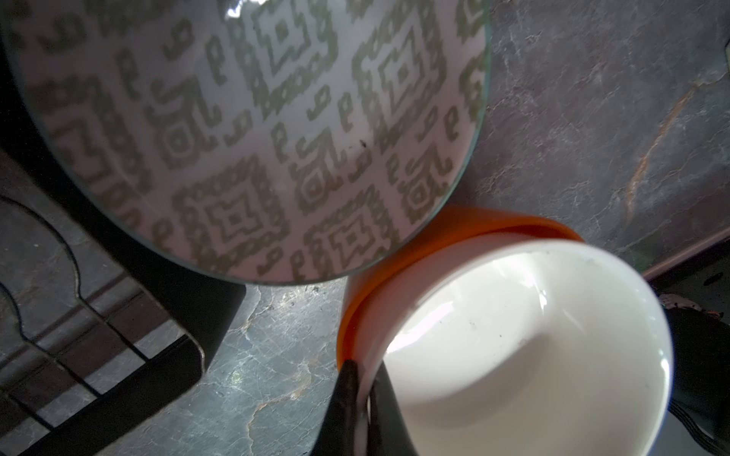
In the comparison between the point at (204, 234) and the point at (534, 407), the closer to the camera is the point at (204, 234).
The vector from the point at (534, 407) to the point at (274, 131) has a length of 17 cm.
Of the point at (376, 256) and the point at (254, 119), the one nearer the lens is the point at (376, 256).
